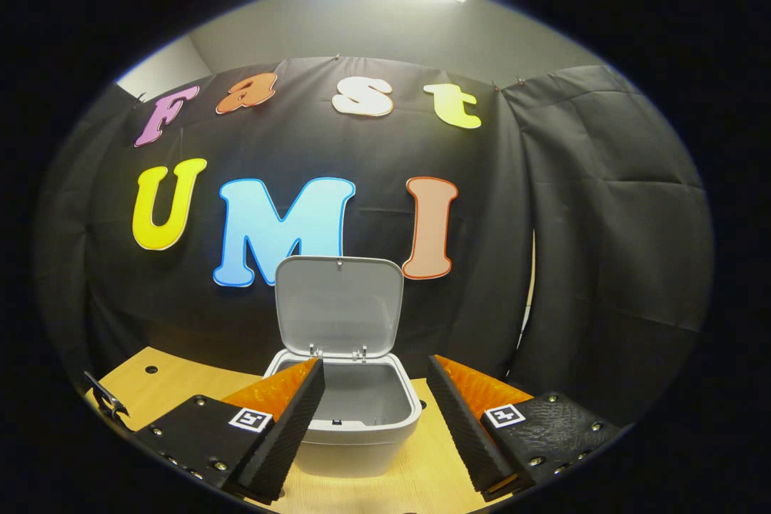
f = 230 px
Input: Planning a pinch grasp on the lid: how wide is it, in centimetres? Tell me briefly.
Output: It measures about 19.1 cm.
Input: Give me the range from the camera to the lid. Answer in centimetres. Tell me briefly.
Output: The lid sits about 32.7 cm away.
